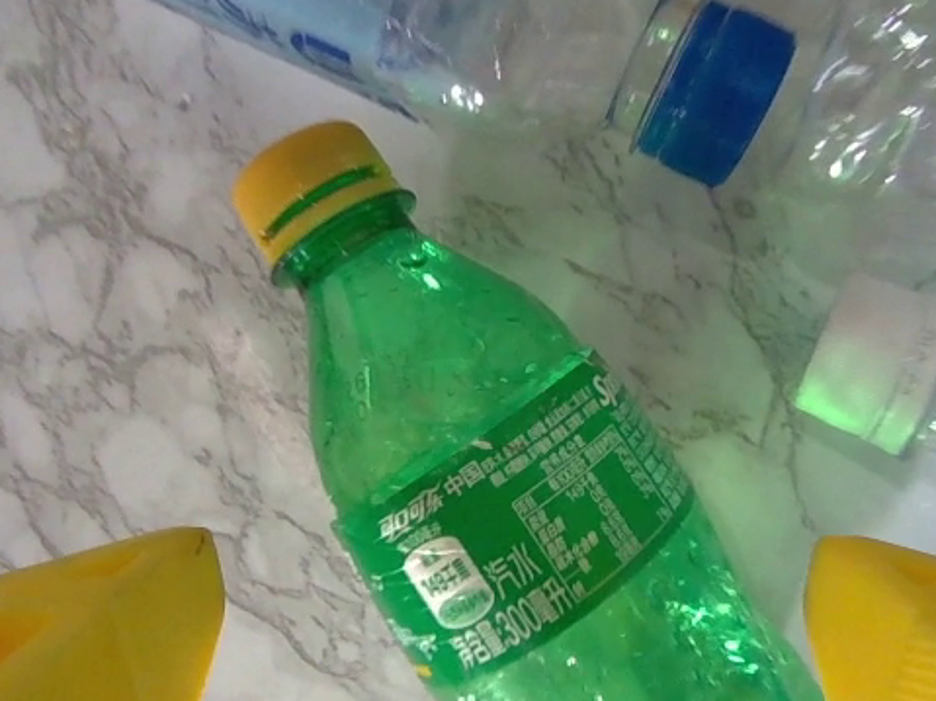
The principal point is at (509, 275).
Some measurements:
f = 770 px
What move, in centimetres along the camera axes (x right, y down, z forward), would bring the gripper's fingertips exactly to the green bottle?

(0.0, 0.1, 2.3)

